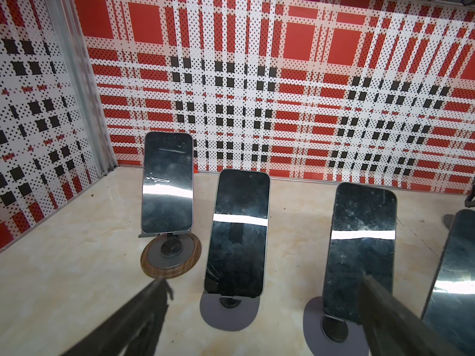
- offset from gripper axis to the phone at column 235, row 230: left by 30 millimetres; down by 82 millimetres
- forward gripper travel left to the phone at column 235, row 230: 134 millimetres
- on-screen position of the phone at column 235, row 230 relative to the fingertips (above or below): above
